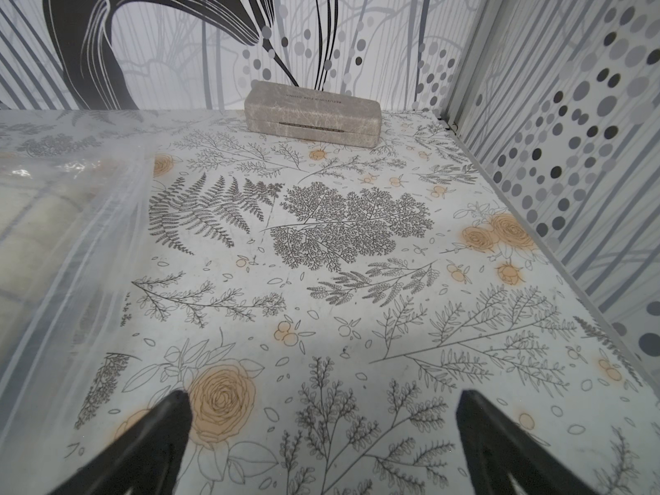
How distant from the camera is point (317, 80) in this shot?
1.314 ft

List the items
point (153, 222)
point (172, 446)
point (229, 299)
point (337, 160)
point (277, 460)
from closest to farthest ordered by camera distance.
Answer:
point (172, 446) → point (277, 460) → point (229, 299) → point (153, 222) → point (337, 160)

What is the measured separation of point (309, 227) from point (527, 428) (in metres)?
0.194

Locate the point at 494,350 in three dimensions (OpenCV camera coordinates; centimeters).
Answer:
(11.2, 6.5, 19.1)

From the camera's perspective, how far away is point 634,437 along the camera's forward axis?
165mm

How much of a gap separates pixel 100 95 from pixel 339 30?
332 mm

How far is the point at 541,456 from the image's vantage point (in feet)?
0.218

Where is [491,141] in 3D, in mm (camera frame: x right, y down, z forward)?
(228, -140, 397)

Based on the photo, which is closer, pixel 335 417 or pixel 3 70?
pixel 335 417

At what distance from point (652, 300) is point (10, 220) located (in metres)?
0.471

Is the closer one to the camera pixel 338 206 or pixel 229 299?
pixel 229 299

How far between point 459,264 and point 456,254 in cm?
1.0

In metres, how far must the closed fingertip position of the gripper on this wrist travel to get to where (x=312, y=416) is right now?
0.073

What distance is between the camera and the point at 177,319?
0.184 metres

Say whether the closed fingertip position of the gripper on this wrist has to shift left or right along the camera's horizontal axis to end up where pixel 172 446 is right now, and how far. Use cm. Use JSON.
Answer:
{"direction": "left", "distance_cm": 4.6}

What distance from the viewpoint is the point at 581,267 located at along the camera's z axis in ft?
0.950

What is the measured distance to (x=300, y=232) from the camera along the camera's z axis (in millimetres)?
243

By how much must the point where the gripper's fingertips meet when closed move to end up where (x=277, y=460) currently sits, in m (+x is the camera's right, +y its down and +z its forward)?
(-0.026, 0.052, 0.047)

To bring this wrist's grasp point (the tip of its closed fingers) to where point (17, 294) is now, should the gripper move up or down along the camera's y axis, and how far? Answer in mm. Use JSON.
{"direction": "up", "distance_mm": 26}

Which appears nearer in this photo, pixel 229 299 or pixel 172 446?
pixel 172 446

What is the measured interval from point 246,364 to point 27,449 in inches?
4.33

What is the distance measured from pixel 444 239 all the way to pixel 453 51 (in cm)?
30.6

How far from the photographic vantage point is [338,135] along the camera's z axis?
0.325 metres

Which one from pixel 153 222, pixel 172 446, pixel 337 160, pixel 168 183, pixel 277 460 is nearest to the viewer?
pixel 172 446

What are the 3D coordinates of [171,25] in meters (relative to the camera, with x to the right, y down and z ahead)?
(-0.193, -0.251, 0.333)

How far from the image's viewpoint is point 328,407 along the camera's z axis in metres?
0.160

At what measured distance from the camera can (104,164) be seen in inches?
10.88
